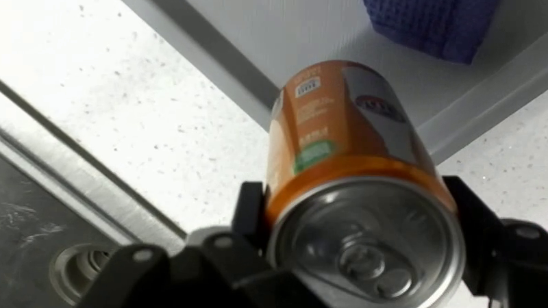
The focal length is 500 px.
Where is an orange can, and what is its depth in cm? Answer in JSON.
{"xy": [362, 185], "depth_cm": 13.3}
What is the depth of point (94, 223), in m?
0.36
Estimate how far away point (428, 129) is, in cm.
30.6
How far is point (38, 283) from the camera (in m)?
0.58
